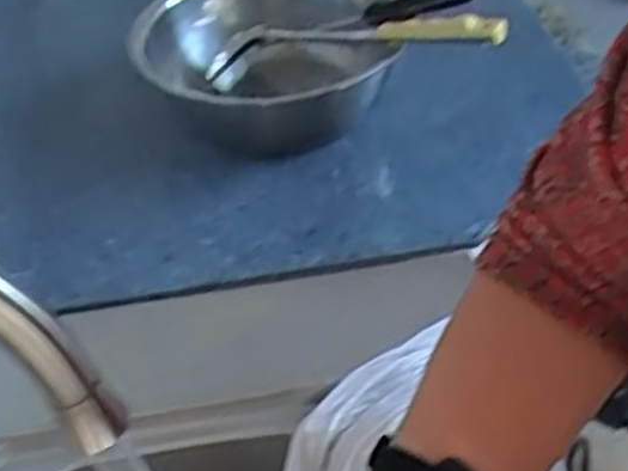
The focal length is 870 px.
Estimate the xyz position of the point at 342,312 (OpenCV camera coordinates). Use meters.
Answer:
(0.025, 0.067, 0.754)

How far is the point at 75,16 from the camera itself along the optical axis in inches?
50.58

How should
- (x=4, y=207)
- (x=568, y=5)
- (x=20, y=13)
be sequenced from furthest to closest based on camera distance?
(x=20, y=13) → (x=568, y=5) → (x=4, y=207)

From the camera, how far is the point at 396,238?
79.7cm

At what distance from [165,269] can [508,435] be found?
43.6cm

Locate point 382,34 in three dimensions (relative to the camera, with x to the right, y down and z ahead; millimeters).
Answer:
(67, -199, 858)

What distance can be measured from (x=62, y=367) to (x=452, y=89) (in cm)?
68.6

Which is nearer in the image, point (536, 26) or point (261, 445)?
point (261, 445)

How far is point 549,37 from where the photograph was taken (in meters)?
1.023

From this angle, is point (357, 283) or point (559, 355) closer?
point (559, 355)

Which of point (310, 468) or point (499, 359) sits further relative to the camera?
point (310, 468)

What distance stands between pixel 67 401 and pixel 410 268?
0.481 metres

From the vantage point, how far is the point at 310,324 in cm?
75.0

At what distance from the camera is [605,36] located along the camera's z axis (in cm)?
101.2

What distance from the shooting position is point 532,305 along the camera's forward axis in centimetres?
42.5

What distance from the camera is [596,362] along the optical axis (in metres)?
0.423

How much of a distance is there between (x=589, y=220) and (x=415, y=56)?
0.575 m

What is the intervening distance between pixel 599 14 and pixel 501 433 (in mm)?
763

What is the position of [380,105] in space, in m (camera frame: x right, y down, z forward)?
(0.071, -0.137, 0.918)

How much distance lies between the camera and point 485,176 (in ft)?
2.756

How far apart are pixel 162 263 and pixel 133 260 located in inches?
1.08

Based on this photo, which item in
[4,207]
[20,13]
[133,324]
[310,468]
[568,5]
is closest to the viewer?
[310,468]

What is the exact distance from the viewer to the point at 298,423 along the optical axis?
66.7 cm
